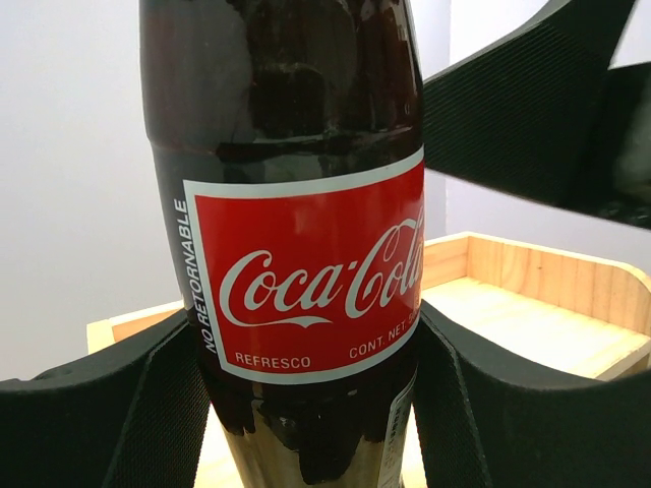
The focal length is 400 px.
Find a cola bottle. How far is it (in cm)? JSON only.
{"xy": [283, 104], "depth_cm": 6.4}
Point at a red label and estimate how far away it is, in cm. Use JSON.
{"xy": [310, 264], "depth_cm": 7.3}
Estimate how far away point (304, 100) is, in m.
0.064
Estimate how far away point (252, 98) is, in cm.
6.4
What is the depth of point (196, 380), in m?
0.112
